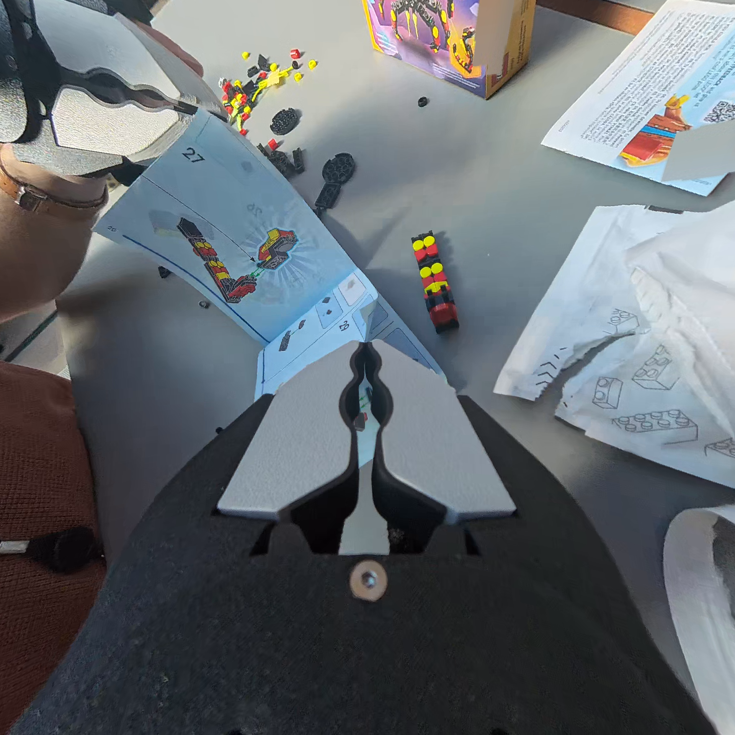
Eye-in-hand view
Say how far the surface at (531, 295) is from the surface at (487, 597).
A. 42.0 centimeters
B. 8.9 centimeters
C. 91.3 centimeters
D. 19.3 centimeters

D

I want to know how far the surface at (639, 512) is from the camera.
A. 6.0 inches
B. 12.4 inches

A

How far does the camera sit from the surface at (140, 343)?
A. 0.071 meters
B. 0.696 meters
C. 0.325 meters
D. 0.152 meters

C

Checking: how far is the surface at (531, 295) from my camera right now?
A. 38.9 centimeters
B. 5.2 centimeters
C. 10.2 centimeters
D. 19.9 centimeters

D

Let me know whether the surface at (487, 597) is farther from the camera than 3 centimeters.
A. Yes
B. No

A

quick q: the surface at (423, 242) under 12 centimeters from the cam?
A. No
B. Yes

A

